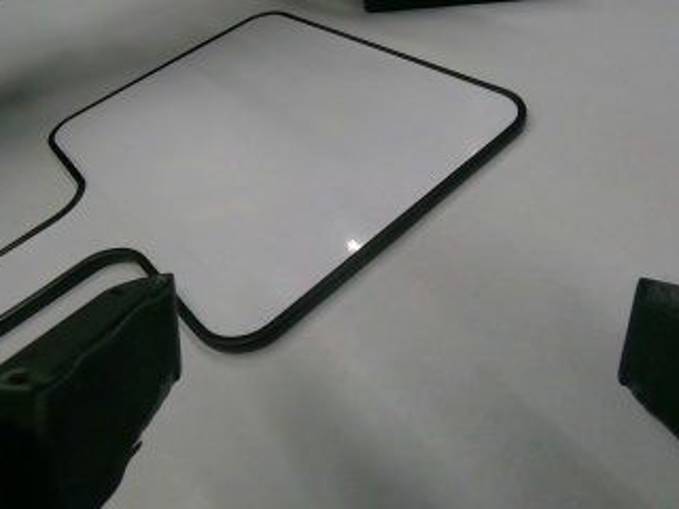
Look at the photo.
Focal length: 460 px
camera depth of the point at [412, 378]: 13.2 cm.
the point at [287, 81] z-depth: 24.1 cm.
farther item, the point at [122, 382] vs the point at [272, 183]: The point at [272, 183].
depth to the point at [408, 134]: 19.3 cm.
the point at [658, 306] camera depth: 7.5 cm.
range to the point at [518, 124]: 18.4 cm.
